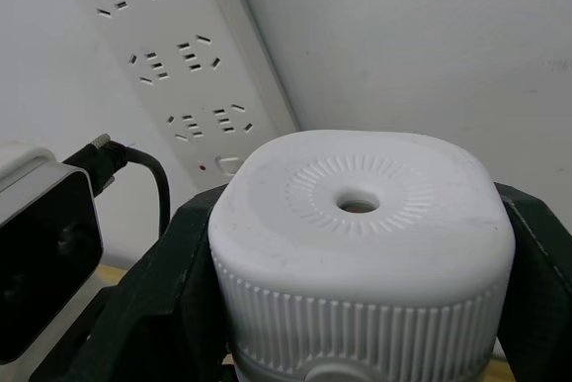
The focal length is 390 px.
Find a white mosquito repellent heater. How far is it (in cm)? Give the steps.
Location: (363, 245)
Edge pixels: (213, 260), (512, 260)
Apparent span = 512 - 213 = 299 px
Actual span ≈ 5.0 cm
Depth = focal length × actual span / apparent span = 390 × 5.0 / 299 = 6.5 cm
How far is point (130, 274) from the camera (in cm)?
6.3
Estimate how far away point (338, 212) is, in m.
0.071
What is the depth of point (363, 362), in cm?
6.2
